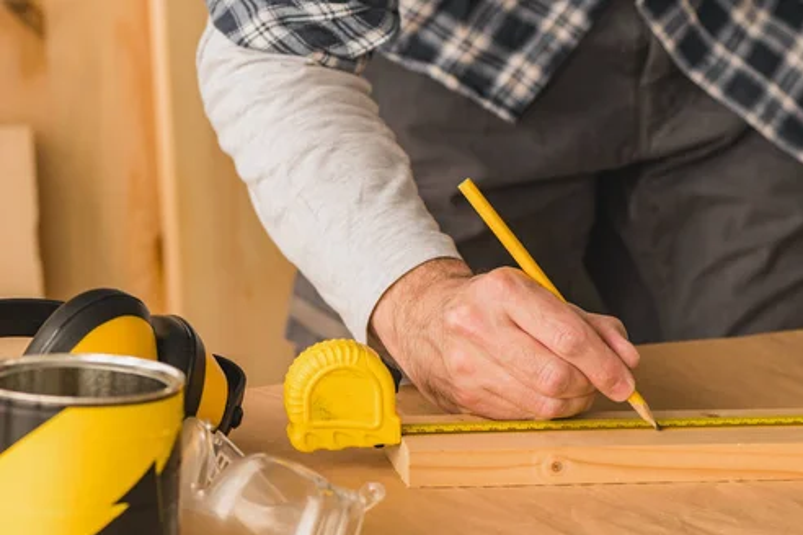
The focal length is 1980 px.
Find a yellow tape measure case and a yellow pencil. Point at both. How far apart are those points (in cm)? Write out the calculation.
Yellow tape measure case: pixel (340, 398), depth: about 105.4 cm
Yellow pencil: pixel (531, 268), depth: about 114.6 cm
Gap in the image plane: about 12.6 cm
Depth gap = 114.6 - 105.4 = 9.2 cm
Straight-line distance = sqrt(gap in the image plane^2 + depth gap^2) = sqrt(12.6^2 + 9.2^2) = 15.6 cm
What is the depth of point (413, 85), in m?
1.437
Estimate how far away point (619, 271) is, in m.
1.616
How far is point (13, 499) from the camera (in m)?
0.823
